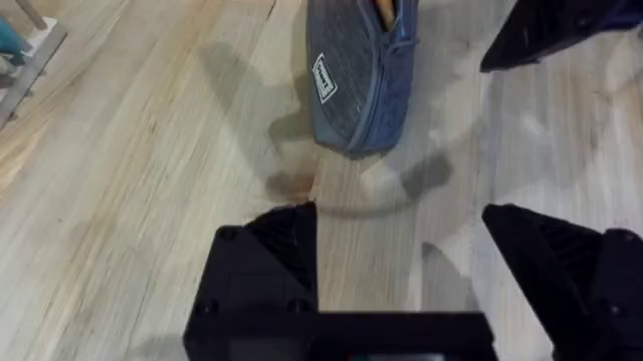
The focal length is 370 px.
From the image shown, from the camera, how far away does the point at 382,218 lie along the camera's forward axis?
302 millimetres

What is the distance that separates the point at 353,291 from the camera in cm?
27.6

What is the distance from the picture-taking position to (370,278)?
0.281 metres

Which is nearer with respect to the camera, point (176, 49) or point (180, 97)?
point (180, 97)

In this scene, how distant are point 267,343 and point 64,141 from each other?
30.0cm

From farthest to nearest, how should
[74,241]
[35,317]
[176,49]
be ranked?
[176,49]
[74,241]
[35,317]

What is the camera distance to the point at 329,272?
280 mm

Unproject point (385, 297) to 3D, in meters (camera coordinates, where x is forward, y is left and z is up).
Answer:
(0.276, -0.050, -0.086)

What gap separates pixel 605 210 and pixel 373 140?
22.0cm

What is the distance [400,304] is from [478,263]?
2.94 inches

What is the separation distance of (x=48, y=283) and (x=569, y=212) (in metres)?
0.417

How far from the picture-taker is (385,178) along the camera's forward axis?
0.317 metres

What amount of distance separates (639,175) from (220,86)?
400 mm

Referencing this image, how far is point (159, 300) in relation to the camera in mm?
261

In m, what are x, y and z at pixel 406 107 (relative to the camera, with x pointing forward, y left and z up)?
(0.309, -0.074, 0.065)

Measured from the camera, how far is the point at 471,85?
36.8 cm

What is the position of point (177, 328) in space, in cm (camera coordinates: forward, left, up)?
(25.5, 9.8, -10.1)

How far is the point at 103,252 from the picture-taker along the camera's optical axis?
27.1cm

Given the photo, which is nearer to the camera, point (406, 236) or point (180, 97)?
point (406, 236)

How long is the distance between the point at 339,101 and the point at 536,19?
0.151 meters

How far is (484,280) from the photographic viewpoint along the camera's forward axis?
0.288 m

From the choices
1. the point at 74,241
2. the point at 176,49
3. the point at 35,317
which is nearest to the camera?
the point at 35,317

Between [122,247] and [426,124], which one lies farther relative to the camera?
[426,124]
